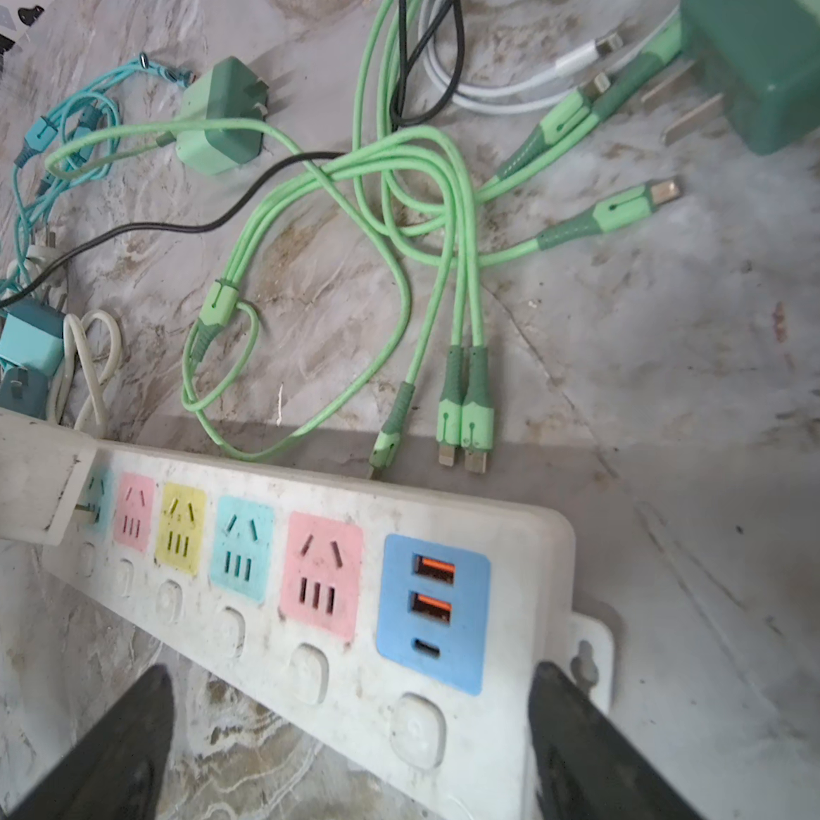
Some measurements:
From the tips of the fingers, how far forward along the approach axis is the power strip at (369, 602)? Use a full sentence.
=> Along the tool axis, the power strip at (369, 602) sits beyond the tool tip by 0.041 metres.
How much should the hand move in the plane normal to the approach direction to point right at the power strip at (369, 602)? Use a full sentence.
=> The sideways and vertical offset from the gripper's axis to the power strip at (369, 602) is 0.004 metres to the right and 0.021 metres down.
